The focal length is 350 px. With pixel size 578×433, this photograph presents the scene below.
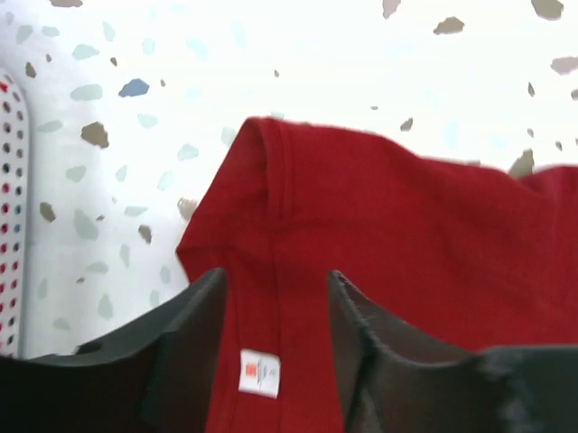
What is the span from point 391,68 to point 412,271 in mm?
127

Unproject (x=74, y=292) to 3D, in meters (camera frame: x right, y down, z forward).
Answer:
(-0.142, 0.047, 0.224)

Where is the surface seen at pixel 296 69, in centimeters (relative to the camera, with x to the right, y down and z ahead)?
(0.1, -9.4, 22.0)

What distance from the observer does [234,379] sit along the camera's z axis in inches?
8.59

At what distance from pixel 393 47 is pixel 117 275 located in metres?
0.226

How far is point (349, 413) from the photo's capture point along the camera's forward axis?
9.2 cm

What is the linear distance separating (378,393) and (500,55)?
235 millimetres

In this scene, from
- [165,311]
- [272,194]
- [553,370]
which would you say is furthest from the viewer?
[272,194]

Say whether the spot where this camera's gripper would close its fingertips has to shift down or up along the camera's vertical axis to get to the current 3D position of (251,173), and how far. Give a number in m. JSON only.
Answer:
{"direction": "up", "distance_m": 0.052}

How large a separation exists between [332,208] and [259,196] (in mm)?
45

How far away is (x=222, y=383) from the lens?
8.58 inches

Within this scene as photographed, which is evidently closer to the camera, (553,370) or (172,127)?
(553,370)

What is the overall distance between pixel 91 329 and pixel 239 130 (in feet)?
0.521

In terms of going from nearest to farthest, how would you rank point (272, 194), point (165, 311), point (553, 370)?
point (553, 370) → point (165, 311) → point (272, 194)

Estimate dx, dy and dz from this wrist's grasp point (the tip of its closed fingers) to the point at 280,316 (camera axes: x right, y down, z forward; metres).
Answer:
(-0.001, 0.035, 0.069)

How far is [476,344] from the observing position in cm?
21.5

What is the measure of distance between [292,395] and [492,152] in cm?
19.6

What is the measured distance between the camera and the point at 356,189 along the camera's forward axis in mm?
214

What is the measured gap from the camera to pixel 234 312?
0.716 ft

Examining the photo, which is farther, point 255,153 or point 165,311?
point 255,153

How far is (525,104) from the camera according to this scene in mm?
218

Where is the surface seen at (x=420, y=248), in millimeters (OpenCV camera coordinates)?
(77, 18, 217)

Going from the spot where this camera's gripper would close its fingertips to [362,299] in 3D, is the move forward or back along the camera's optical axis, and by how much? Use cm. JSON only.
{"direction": "back", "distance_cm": 4.0}

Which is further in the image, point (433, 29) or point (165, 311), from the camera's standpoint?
point (433, 29)

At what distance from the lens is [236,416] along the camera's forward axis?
8.57 inches

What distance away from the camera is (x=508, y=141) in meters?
0.218

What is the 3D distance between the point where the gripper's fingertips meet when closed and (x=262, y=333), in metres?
0.084
